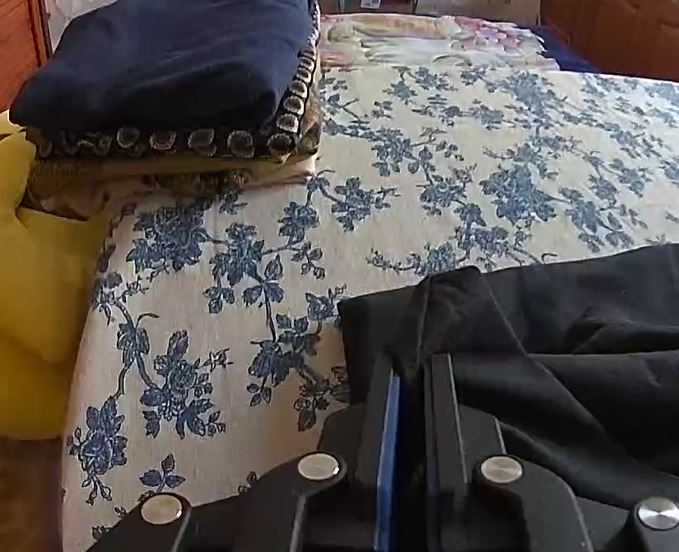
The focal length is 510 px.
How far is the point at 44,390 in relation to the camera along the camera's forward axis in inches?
13.37

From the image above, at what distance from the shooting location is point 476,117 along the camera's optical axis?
0.400 meters

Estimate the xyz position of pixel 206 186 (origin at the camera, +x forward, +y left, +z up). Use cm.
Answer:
(30.2, 8.2, 5.3)

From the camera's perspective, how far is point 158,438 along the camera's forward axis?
7.67 inches

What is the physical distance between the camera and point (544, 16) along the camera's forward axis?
2064mm

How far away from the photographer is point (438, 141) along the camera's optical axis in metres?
0.367

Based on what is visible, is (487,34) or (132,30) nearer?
(132,30)

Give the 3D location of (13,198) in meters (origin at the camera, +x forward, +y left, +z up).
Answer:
(0.398, 0.305, 0.064)

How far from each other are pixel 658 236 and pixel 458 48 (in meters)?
1.145

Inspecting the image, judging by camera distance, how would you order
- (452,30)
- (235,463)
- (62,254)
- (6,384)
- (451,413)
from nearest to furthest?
(451,413)
(235,463)
(6,384)
(62,254)
(452,30)

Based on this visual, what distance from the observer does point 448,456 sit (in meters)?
0.076

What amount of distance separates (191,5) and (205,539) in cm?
35.0

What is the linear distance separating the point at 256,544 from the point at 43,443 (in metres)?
0.394

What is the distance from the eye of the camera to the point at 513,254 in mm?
277

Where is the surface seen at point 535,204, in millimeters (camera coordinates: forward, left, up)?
(313, -127, 46)

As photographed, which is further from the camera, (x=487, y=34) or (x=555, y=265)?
(x=487, y=34)

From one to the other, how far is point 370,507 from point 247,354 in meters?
0.164

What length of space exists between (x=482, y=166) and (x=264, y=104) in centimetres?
16.4

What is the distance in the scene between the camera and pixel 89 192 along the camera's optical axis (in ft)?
1.005

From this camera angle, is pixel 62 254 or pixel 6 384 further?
pixel 62 254

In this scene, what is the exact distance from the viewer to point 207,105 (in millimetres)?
255

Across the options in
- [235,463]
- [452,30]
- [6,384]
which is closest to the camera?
[235,463]

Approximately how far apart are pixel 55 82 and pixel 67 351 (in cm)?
20.5
